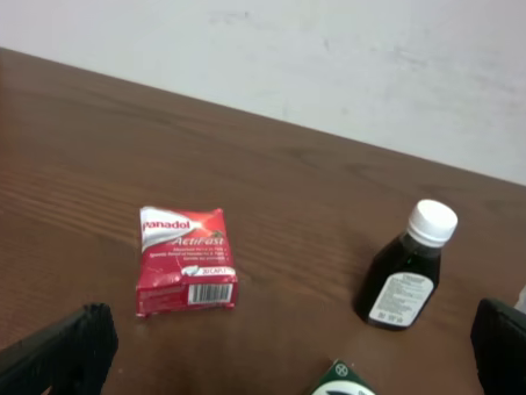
From the camera's view, if a tape measure were pulled out from the gripper to reach the bottle at 402,279, which way would it extend, left or right? right
If only the right half of the picture were kept, would the white cap at 433,220 be cropped out? no
